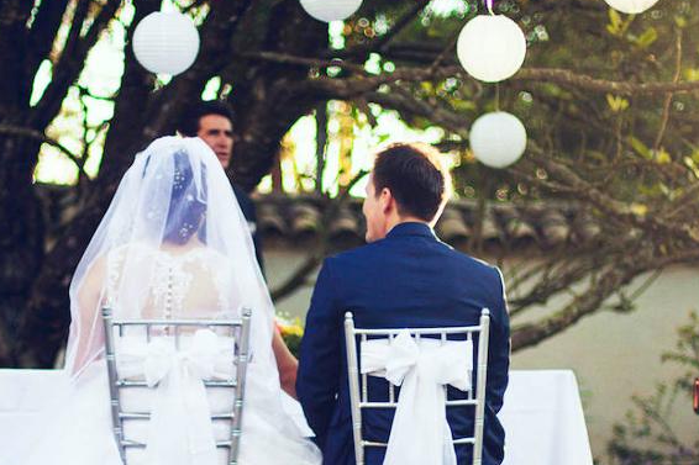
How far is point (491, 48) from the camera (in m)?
5.398
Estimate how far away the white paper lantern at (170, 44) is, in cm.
545.7
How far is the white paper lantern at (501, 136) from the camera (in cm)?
630.9
